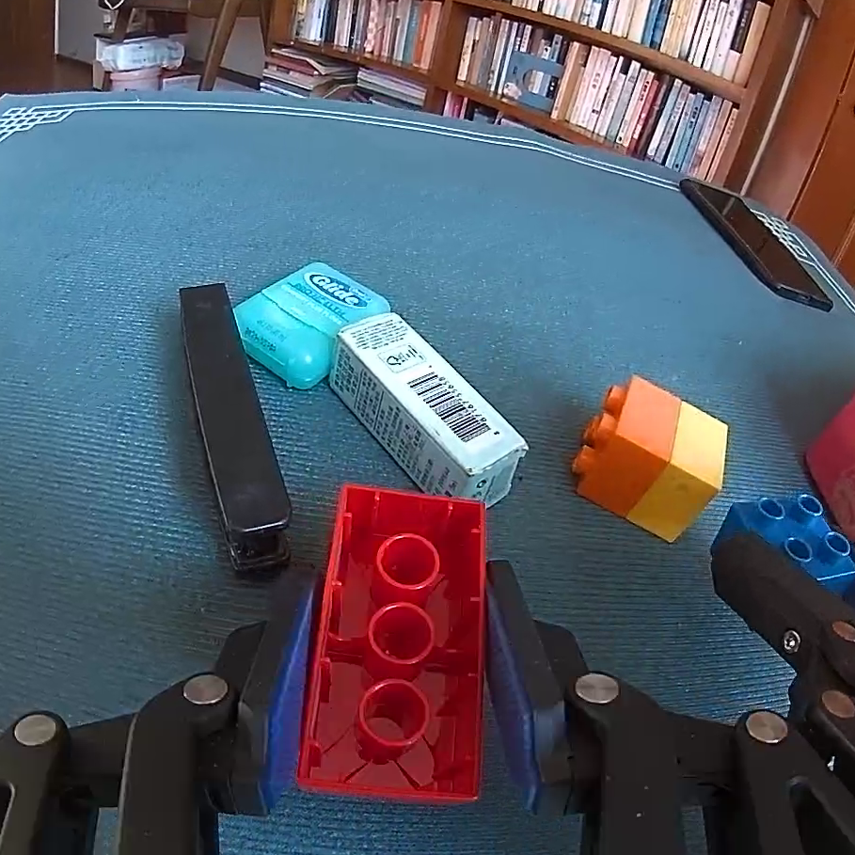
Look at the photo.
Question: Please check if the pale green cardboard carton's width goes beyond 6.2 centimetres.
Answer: no

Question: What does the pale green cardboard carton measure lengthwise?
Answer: 7.0 centimetres

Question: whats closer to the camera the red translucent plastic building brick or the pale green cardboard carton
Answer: the red translucent plastic building brick

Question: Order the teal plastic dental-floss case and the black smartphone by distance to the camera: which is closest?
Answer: the teal plastic dental-floss case

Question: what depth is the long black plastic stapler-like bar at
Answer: 14.1 centimetres

